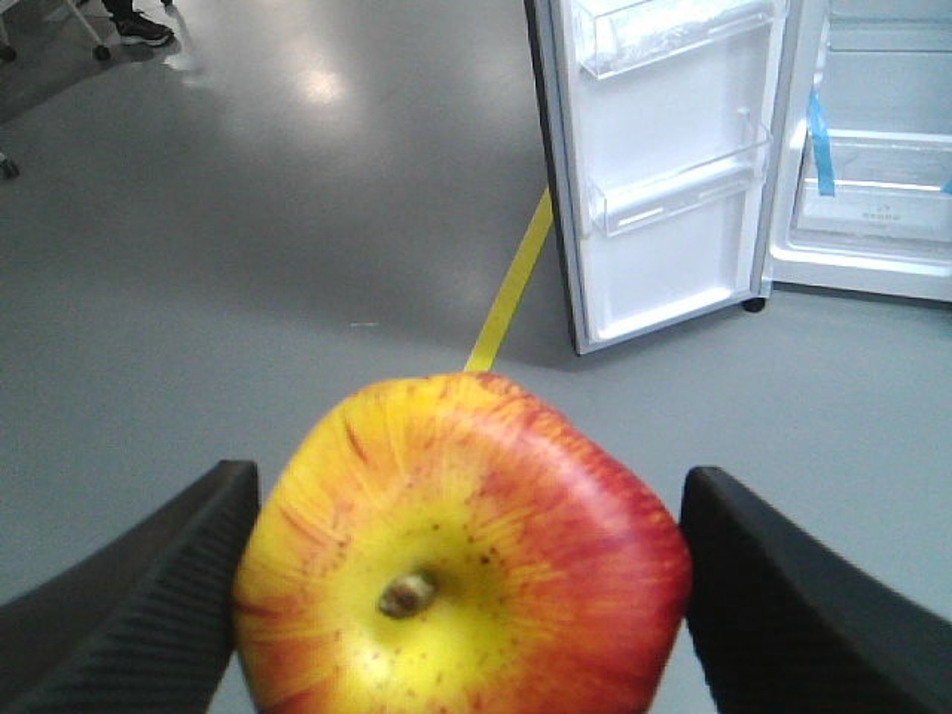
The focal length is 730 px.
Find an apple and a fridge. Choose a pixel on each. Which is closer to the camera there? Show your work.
Apple: at (454, 557), depth ≈ 10.4 cm
Fridge: at (741, 148), depth ≈ 115.9 cm
Compare the depths: 10.4 < 115.9
Answer: apple
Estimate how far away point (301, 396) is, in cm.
160.8
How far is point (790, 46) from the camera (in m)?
1.067
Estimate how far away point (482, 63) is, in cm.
239.9
